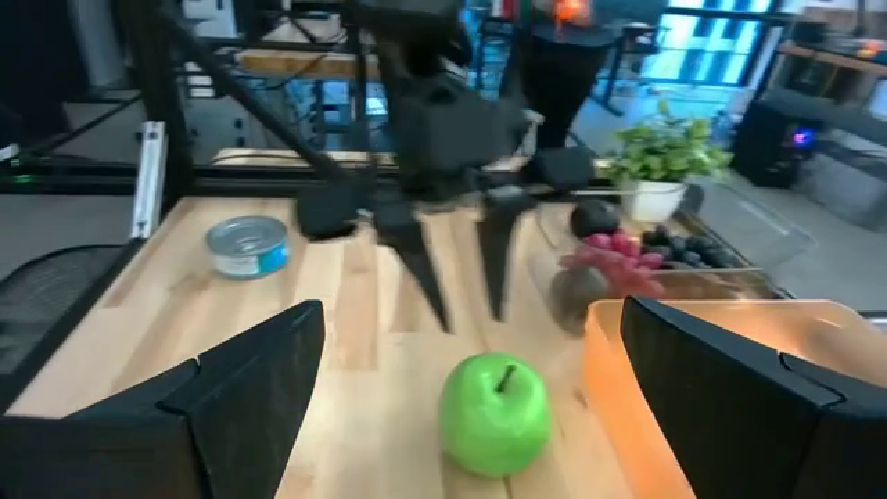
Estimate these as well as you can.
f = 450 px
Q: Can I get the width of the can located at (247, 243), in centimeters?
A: 8 cm.
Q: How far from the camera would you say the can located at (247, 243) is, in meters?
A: 0.49 m.
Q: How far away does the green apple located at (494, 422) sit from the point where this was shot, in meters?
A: 0.28 m.
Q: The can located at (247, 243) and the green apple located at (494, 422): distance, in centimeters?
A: 34 cm.
